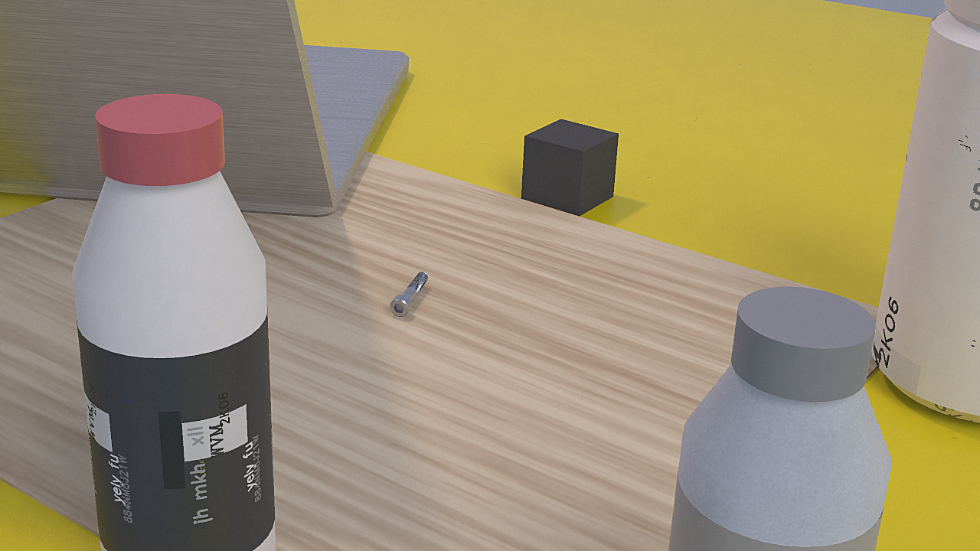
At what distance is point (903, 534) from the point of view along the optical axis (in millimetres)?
411

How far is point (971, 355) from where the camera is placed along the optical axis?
1.492ft

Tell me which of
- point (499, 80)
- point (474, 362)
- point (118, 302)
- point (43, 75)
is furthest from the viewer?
point (499, 80)

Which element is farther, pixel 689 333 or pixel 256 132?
pixel 256 132

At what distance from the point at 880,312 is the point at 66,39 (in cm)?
32.5

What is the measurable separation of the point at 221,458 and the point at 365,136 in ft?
1.167

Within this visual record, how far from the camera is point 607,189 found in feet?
2.113

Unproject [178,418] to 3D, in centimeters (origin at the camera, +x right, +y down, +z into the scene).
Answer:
(-7.7, 3.6, 33.4)

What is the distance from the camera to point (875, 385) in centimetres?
49.4

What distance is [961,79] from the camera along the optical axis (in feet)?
1.410

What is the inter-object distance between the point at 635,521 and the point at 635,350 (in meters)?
0.110

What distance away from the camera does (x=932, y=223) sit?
0.452m

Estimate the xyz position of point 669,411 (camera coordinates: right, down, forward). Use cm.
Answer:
(6.3, 4.7, 46.9)

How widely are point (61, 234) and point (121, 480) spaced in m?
0.265

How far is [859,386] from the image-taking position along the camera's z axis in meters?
0.293

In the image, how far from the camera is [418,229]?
1.977 feet

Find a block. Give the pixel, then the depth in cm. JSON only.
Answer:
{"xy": [569, 166], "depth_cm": 62.1}

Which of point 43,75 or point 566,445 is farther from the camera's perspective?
point 43,75
